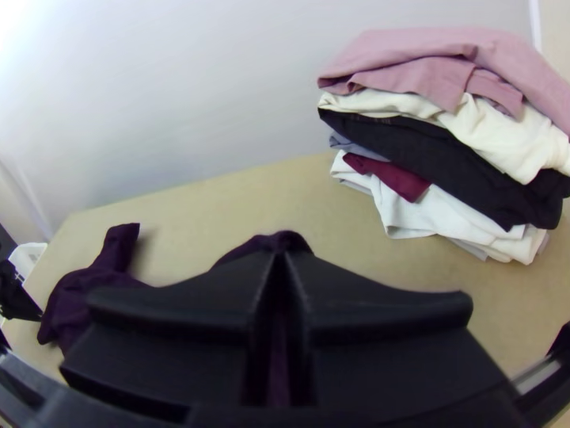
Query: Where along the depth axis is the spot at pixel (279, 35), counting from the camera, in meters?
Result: Depth: 0.444 m.
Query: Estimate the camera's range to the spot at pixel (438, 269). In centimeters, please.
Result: The camera is 26.4 cm from the spot at pixel (438, 269).
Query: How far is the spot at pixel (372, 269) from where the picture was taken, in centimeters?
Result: The depth is 29.8 cm.
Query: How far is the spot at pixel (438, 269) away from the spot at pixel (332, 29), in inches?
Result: Somewhere around 17.8 in.
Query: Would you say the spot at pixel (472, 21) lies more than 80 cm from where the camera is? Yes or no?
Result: No.
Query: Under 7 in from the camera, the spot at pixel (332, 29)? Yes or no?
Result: No.
